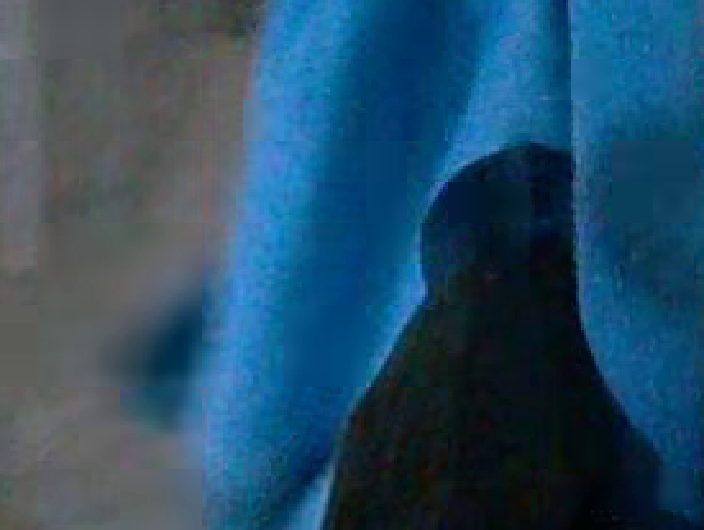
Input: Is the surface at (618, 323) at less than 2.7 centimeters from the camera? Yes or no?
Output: no
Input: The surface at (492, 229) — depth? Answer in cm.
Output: 7.7
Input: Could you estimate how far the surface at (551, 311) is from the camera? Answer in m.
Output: 0.066
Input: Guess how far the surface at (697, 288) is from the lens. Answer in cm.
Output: 6.3
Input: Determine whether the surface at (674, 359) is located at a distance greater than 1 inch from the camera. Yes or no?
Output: yes
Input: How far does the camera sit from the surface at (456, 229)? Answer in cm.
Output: 8.3
